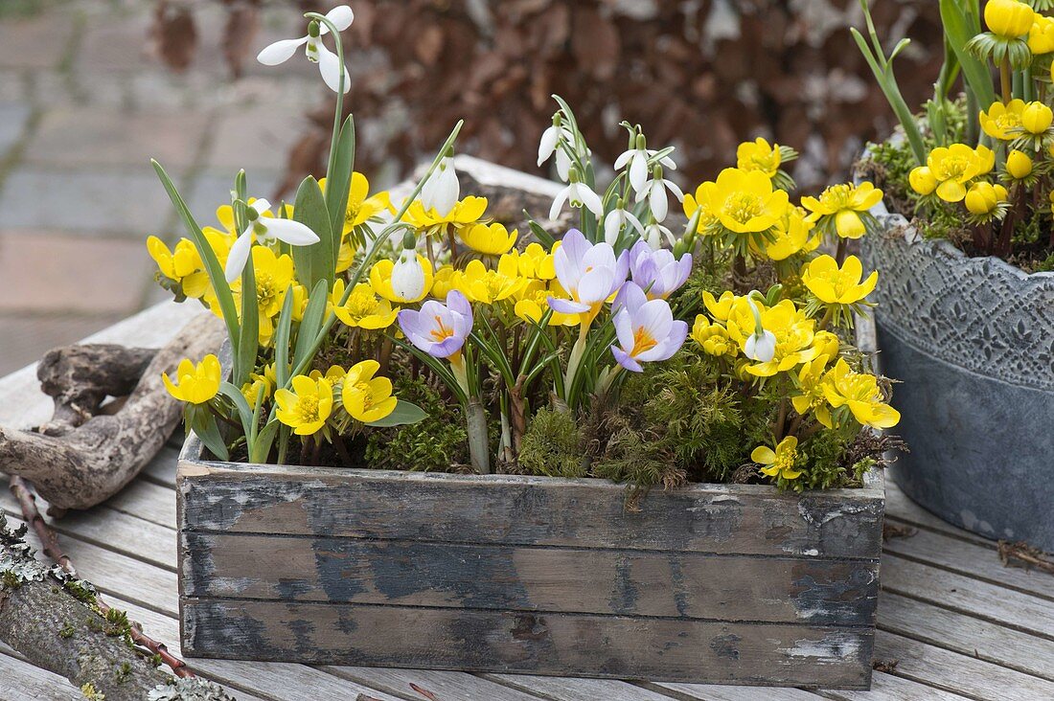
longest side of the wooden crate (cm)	29.8
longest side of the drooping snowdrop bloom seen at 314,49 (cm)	4.4
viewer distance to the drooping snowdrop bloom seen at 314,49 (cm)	77.0
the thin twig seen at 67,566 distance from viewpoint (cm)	86.8
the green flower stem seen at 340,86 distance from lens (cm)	76.1
